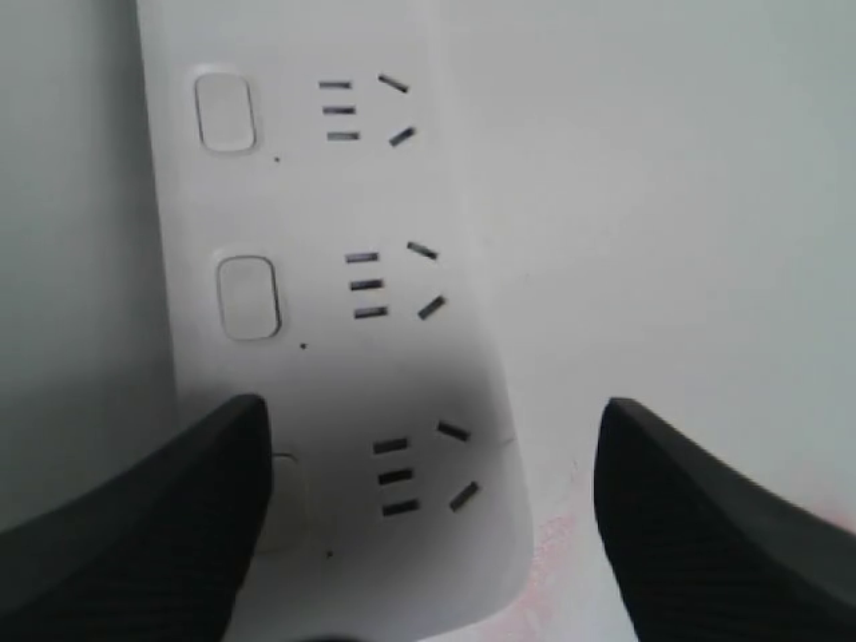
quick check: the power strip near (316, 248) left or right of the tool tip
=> Left.
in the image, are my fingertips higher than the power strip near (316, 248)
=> No.
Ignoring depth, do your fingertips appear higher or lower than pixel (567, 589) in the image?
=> Higher.
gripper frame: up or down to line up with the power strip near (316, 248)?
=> Up.
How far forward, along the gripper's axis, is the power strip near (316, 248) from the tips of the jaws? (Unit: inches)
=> Approx. 1.5in.
